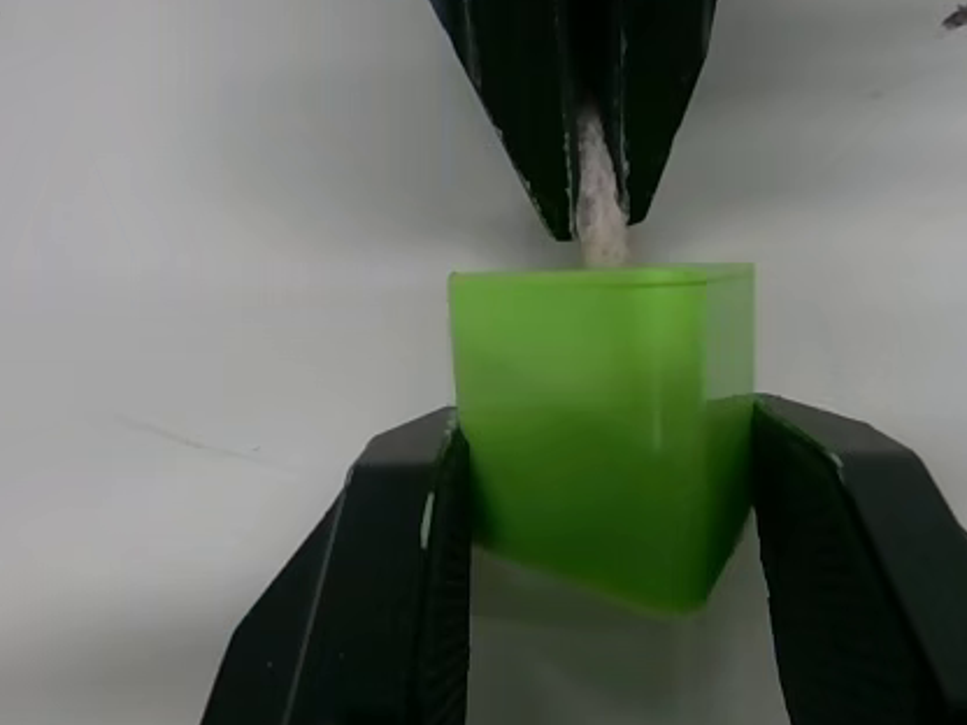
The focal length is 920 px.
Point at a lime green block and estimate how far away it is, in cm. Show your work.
Pixel: (603, 431)
Opposite edges: (601, 270), (611, 595)
Apparent span = √((611 - 601)² + (595 - 270)²) = 325 px
Real span ≈ 2.9 cm
Distance from the camera = focal length · real span / apparent span = 920 · 2.9 / 325 = 8.2 cm
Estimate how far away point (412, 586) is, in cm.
6.6
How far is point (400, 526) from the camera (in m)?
0.071
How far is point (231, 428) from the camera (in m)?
0.104
